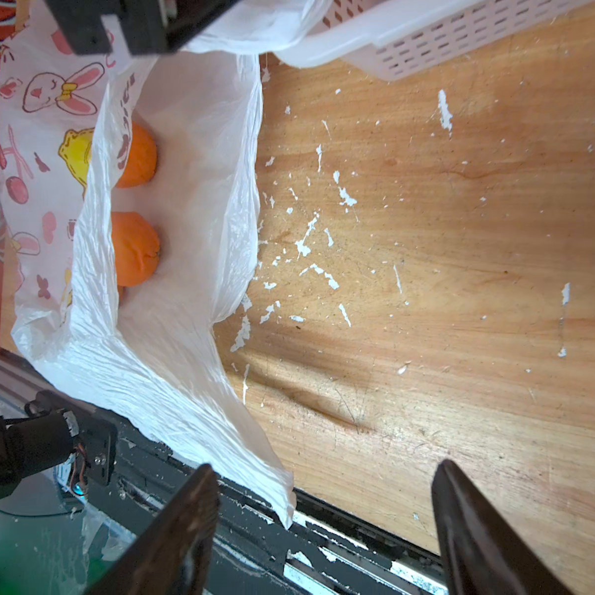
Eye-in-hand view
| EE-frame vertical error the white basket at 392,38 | up 11.5cm |
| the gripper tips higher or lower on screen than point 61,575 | higher |
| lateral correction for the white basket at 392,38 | right |
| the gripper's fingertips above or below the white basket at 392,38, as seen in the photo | below |
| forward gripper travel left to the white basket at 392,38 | 11.7cm |
